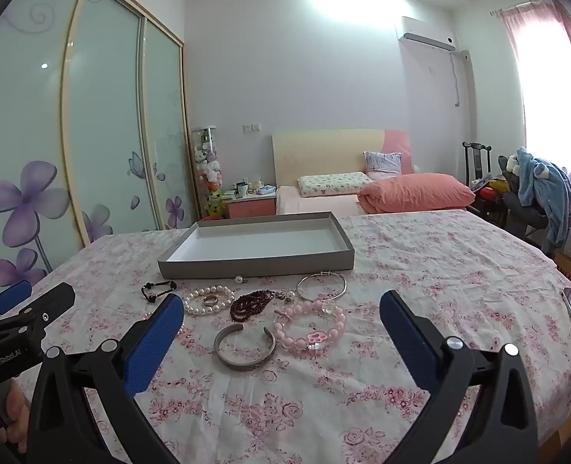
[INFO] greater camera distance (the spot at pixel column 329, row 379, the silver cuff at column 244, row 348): The silver cuff at column 244, row 348
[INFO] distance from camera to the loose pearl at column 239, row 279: 348 mm
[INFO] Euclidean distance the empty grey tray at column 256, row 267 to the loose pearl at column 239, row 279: 31 mm
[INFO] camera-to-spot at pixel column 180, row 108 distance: 1977 mm
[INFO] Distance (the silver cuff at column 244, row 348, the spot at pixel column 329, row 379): 96 mm
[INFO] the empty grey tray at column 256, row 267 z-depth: 355 mm
